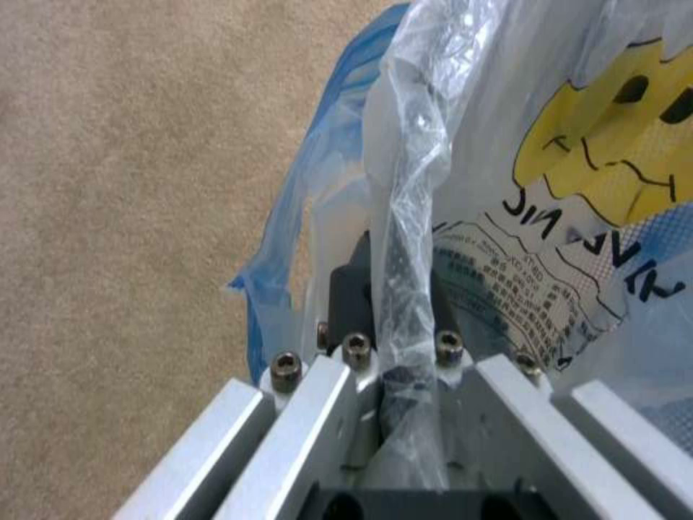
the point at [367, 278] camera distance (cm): 13.0
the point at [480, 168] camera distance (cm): 21.7
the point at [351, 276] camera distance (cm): 13.1
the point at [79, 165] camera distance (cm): 42.6
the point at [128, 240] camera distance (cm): 42.3
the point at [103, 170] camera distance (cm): 43.2
